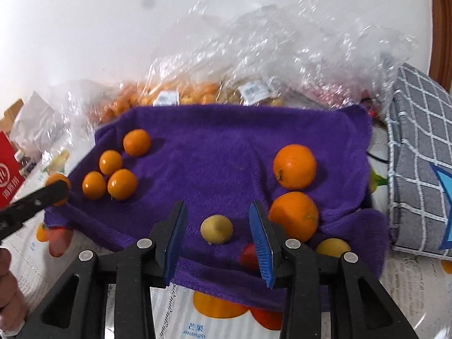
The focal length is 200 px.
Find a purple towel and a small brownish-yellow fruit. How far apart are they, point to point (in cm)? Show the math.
Purple towel: at (210, 157), depth: about 23.7 cm
Small brownish-yellow fruit: at (217, 227), depth: about 14.5 cm
Gap in the image plane: about 5.3 cm
Depth gap = 23.7 - 14.5 = 9.2 cm
Total distance = sqrt(gap in the image plane^2 + depth gap^2) = sqrt(5.3^2 + 9.2^2) = 10.6 cm
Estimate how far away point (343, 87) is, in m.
0.228
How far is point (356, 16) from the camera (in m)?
0.154
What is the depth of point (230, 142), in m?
0.250
